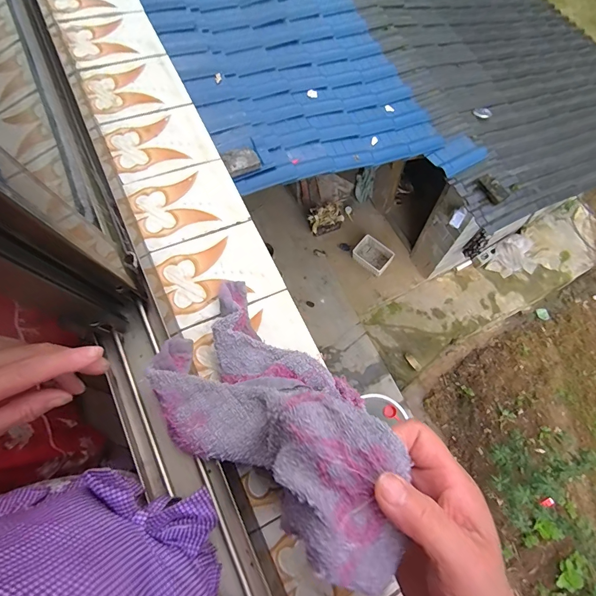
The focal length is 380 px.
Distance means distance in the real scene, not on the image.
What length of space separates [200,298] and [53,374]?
16.8 cm

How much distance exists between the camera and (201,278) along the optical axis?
415mm

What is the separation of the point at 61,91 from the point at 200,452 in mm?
403

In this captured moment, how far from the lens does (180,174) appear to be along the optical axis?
46.9 centimetres

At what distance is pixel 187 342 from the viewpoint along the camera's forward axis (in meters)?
0.329

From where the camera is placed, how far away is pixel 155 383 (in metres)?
0.298

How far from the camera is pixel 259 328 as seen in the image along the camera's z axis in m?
0.399

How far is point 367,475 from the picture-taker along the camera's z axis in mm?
199

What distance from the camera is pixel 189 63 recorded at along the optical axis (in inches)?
96.85

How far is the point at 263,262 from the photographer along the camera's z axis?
427 millimetres

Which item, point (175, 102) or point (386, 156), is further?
point (386, 156)

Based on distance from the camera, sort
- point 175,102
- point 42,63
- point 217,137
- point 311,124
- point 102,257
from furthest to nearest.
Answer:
point 311,124 > point 217,137 > point 175,102 > point 42,63 > point 102,257

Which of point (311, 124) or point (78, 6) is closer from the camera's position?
point (78, 6)

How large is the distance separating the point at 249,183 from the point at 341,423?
223.4cm

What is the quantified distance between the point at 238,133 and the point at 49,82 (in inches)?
83.27

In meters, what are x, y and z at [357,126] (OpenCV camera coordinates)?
(0.420, -1.211, 2.660)

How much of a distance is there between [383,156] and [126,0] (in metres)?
2.280

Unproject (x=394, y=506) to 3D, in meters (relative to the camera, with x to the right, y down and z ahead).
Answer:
(0.048, 0.103, 0.182)

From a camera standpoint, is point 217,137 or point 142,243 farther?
point 217,137

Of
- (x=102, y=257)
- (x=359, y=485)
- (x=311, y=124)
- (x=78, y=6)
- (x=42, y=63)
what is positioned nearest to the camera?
(x=359, y=485)

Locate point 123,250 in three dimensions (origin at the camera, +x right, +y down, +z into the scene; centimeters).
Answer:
(-16.8, -4.6, 37.1)

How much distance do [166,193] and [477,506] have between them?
43.2 cm

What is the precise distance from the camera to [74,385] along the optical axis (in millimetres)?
326
